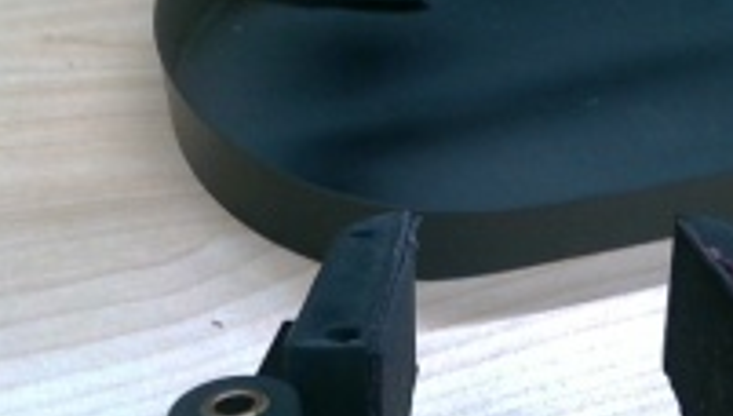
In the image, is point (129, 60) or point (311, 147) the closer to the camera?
point (311, 147)

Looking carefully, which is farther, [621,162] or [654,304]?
[621,162]

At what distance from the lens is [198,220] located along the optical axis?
0.223 m

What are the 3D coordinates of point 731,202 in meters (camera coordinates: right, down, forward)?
(0.106, -0.002, 0.219)

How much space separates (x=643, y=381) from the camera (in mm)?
197

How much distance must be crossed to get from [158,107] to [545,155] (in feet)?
0.391

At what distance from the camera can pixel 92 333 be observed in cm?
20.0

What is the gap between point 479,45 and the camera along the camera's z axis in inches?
10.88

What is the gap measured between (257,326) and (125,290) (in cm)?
3.5

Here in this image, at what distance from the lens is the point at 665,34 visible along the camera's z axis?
0.289 meters

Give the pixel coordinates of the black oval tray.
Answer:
(567, 187)

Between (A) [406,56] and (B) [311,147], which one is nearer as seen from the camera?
(B) [311,147]

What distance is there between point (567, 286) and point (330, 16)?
0.129 metres

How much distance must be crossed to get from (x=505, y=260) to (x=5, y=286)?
0.414 feet

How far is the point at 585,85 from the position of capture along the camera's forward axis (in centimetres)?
26.7

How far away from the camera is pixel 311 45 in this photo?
27.1 cm

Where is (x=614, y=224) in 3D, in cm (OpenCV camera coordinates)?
(6.8, 0.4, 21.1)

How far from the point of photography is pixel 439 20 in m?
0.284
